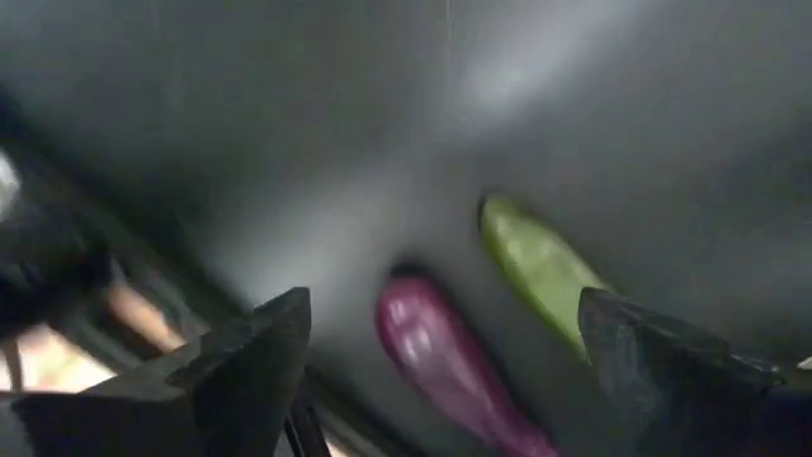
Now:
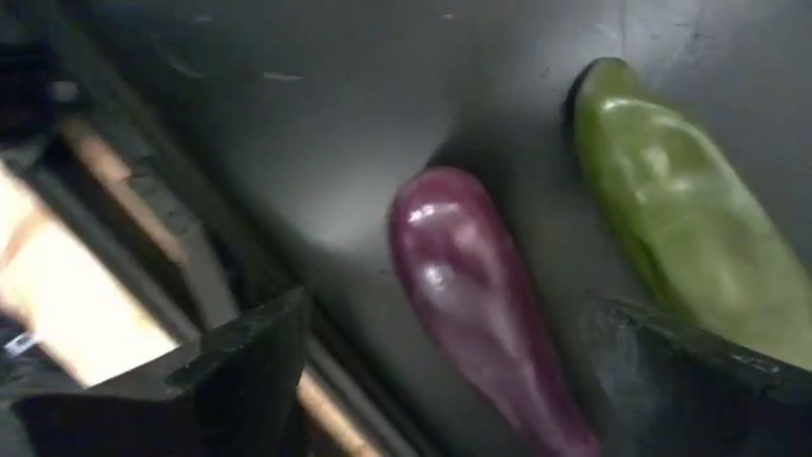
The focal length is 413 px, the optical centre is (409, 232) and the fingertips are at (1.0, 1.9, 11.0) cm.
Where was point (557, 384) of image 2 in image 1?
[510, 406]
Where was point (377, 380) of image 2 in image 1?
[372, 426]
